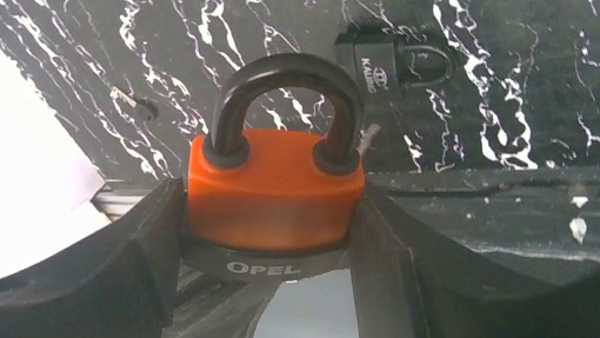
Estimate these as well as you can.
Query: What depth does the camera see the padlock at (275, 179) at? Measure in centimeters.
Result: 13.0
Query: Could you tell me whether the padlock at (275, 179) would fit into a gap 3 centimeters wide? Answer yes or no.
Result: no
